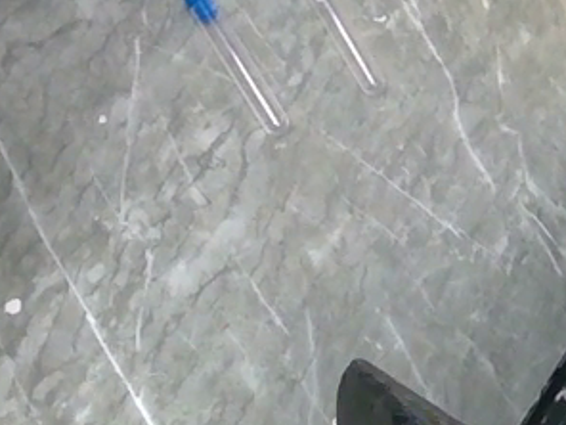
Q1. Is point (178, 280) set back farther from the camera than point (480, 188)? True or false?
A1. False.

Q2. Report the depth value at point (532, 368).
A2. Roughly 42.6 centimeters.

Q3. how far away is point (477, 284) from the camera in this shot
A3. Roughly 42.8 centimeters.

